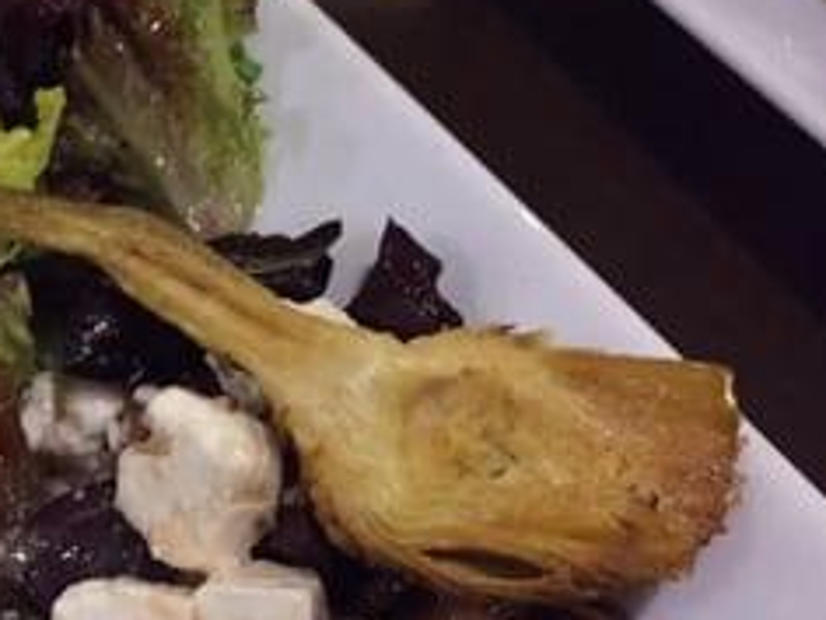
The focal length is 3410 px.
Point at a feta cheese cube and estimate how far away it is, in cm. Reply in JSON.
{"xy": [201, 481], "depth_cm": 35.3}
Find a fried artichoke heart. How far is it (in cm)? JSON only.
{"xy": [439, 418], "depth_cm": 34.3}
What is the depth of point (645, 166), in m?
0.41
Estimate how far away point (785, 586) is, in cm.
34.1
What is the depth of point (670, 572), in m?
0.34
